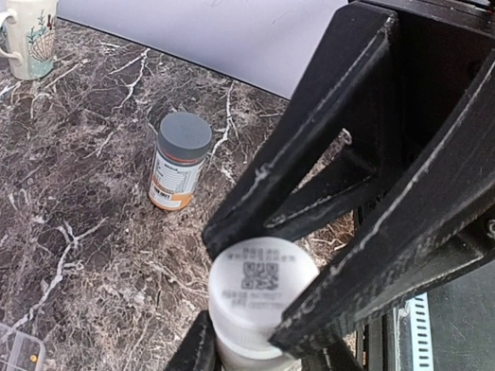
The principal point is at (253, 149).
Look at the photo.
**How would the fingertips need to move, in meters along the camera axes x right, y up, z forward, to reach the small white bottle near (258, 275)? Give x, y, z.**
-0.001, 0.025, -0.022

